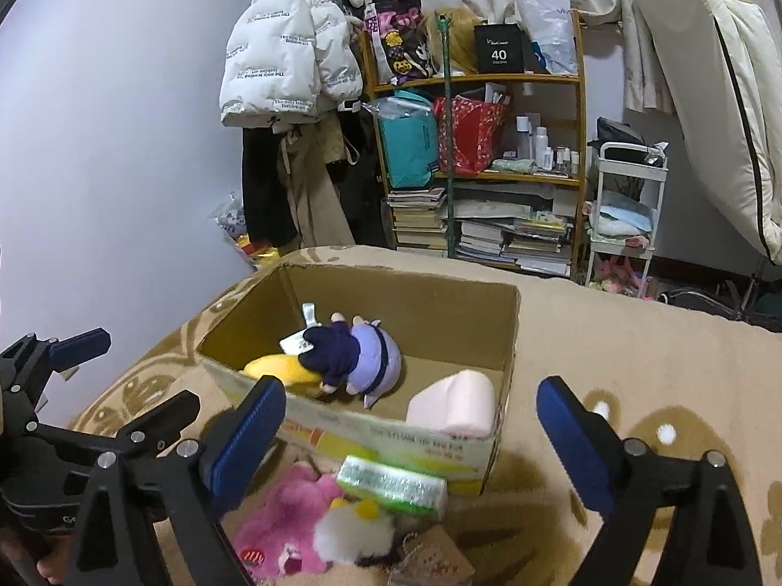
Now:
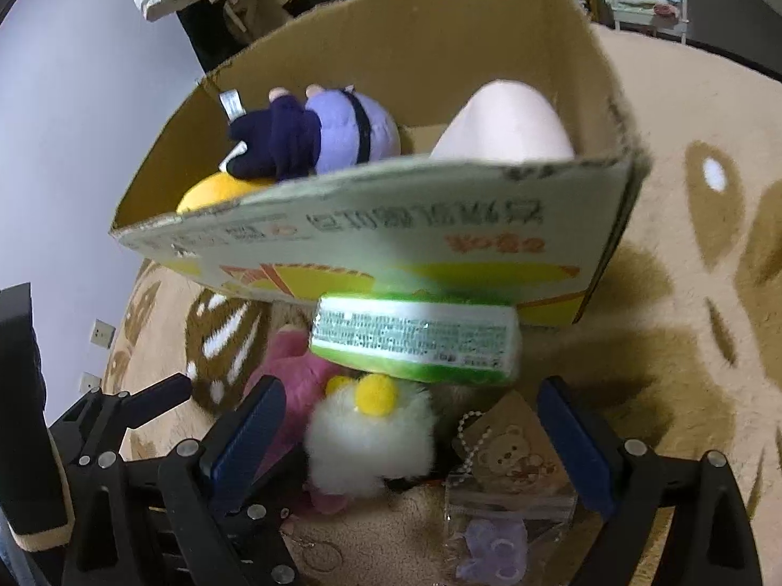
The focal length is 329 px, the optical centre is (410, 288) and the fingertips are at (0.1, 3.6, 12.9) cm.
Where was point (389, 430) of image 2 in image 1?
[370, 529]
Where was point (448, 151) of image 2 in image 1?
[429, 409]
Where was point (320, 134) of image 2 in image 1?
[358, 357]
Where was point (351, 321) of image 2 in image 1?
[363, 472]
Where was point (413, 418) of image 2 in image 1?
[383, 526]
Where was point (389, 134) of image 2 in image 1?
[396, 365]
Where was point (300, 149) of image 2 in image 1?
[345, 365]
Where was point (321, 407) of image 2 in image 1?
[330, 512]
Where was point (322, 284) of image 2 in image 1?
[343, 448]
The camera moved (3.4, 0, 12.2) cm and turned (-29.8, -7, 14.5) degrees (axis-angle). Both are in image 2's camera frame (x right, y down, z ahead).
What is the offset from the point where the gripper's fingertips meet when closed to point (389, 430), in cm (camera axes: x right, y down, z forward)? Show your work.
Same point in image 1: (370, 529)
Lens distortion: too large to triangulate
Estimated depth ≈ 10.7 cm
Right of the camera ≈ -0.7 cm
Down from the camera ≈ 4.9 cm
From the fingertips = (right, down, depth) - fingertips = (-0.7, 4.9, 10.7) - (0.1, 3.6, 12.9) = (-0.8, 1.3, -2.2) cm
Between the fingers? yes
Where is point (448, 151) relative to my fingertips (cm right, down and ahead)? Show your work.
Same point in image 1: (429, 409)
Lens distortion: too large to triangulate
Estimated depth ≈ 11.9 cm
Right of the camera ≈ 1.5 cm
Down from the camera ≈ -5.4 cm
From the fingertips = (right, down, depth) - fingertips = (1.5, -5.4, 11.9) - (0.1, 3.6, 12.9) = (1.4, -9.0, -1.0) cm
Between the fingers? no
